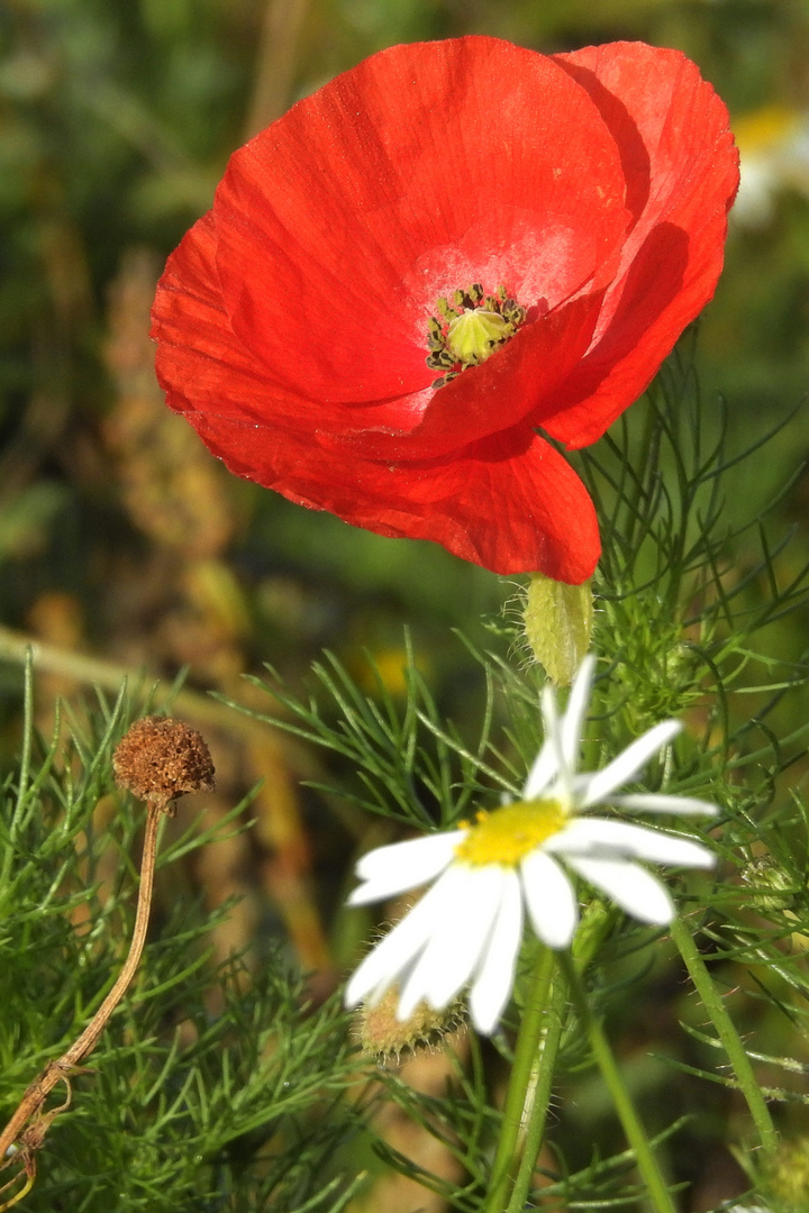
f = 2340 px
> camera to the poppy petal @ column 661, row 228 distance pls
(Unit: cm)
Its depth is about 25.9 centimetres.
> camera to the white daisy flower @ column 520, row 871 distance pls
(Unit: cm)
Its depth is about 20.4 centimetres.
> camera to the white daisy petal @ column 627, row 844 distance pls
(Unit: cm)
Its depth is about 19.4 centimetres.
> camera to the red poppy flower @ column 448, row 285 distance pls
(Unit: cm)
Its depth is about 29.1 centimetres.
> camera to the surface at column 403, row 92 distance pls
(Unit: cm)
Its depth is about 27.9 centimetres.
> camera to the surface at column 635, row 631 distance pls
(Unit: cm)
Its depth is about 27.7 centimetres.
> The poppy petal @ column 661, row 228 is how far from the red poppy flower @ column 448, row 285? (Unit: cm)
roughly 3.9 centimetres
